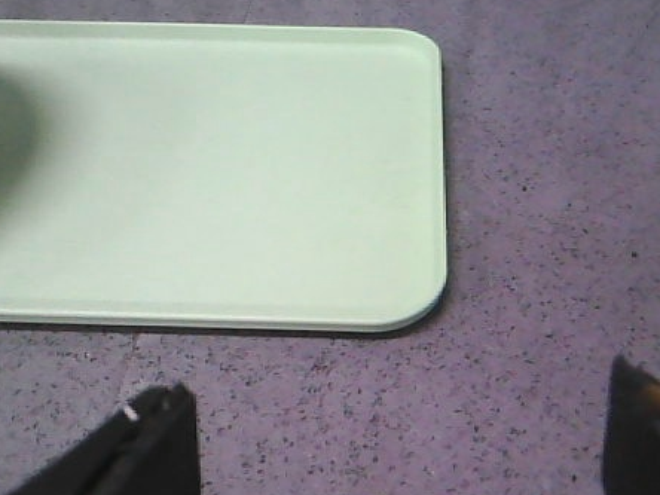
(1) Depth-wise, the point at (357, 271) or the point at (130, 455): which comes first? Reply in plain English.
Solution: The point at (130, 455) sits closer.
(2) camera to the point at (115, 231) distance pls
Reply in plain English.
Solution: The camera is 38.5 centimetres from the point at (115, 231).
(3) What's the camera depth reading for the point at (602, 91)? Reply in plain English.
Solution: Somewhere near 45.9 centimetres.
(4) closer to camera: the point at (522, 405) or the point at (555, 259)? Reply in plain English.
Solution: The point at (522, 405) is in front.
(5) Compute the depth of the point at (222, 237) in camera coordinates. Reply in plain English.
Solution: The point at (222, 237) sits about 37.8 centimetres away.
